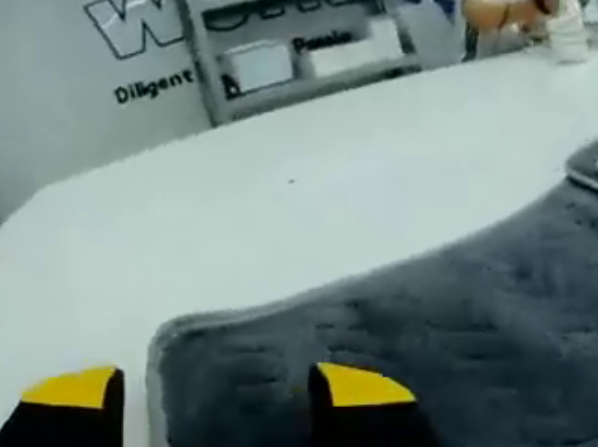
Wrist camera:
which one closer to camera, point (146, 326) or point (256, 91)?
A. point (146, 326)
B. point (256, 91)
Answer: A
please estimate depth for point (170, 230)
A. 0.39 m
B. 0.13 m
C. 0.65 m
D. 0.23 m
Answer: A
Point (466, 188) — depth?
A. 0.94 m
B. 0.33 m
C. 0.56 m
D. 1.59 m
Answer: B
